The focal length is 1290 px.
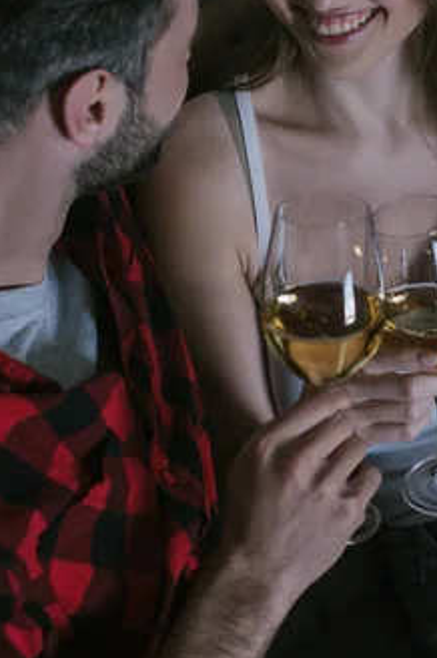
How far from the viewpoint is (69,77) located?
1076 mm

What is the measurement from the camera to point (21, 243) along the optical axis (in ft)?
3.73

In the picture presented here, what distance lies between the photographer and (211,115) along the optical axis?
144 cm

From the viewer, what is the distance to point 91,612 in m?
1.15

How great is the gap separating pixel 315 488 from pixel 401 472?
36 cm

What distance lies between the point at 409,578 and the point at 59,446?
58 centimetres

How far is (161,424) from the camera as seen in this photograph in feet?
4.14

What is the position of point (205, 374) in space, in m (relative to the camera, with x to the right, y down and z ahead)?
(-0.01, 0.05, 1.42)

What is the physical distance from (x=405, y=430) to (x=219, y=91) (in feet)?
1.57

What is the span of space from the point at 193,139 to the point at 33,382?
414mm

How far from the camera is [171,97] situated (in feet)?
3.86

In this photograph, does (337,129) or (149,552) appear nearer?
(149,552)

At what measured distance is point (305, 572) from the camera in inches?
46.9

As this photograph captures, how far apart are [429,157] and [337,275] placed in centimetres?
38

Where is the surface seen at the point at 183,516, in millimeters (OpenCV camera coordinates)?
(-33, 175, 1212)

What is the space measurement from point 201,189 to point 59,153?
310 millimetres

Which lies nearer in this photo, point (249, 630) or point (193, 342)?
point (249, 630)

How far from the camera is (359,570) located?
1.58 metres

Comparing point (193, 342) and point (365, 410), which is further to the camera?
point (193, 342)

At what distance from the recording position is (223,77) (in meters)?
1.52

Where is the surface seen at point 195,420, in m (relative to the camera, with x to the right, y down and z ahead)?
(-0.02, 0.09, 1.28)
